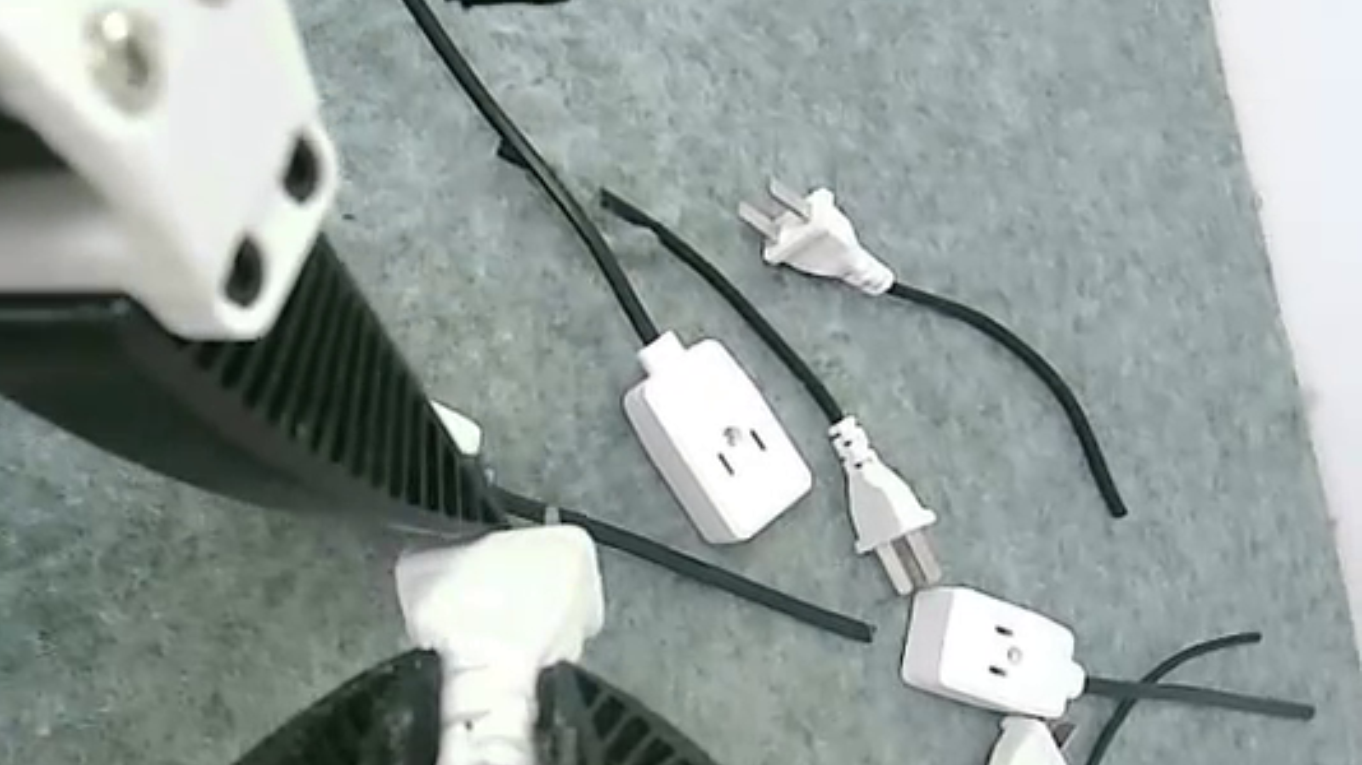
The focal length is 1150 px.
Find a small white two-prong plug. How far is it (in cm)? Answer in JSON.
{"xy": [809, 238], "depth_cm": 32.6}
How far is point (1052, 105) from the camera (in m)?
0.40
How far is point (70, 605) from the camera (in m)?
0.25
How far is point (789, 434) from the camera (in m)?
0.34
